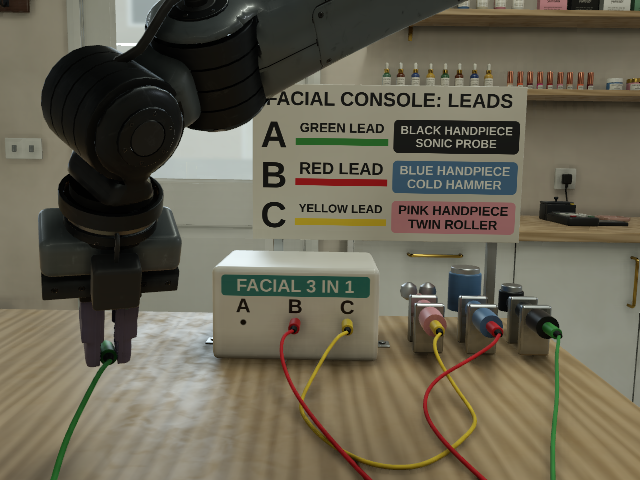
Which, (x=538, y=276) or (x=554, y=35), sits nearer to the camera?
(x=538, y=276)

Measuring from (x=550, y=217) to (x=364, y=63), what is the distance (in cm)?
92.2

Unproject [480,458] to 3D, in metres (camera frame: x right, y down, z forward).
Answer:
(0.137, 0.186, 0.495)

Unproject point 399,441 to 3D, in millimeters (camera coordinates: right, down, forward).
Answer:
(72, 182, 524)

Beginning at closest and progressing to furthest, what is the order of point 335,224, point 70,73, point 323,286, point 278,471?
1. point 70,73
2. point 278,471
3. point 323,286
4. point 335,224

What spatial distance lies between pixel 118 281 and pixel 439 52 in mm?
2127

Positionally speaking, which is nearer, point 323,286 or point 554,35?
point 323,286

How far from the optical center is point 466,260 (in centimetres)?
180.3

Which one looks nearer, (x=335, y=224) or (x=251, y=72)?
(x=251, y=72)

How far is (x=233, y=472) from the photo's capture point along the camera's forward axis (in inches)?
18.37

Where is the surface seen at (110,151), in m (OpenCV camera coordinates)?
(-0.125, -0.053, 0.346)

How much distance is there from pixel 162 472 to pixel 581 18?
2.22 m

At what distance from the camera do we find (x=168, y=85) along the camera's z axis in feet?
1.18

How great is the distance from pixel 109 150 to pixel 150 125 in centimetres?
2.9

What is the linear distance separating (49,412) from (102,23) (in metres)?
2.09

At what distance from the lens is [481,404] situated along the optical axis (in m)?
0.61

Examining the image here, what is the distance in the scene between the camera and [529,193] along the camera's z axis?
235.0 cm

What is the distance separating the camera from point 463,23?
2228 millimetres

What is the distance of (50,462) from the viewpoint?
478 millimetres

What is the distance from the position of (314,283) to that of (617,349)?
1.49 meters

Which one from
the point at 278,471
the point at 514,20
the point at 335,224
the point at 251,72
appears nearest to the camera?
the point at 251,72

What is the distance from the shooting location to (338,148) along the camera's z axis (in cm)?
90.0

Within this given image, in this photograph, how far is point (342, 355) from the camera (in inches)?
28.81
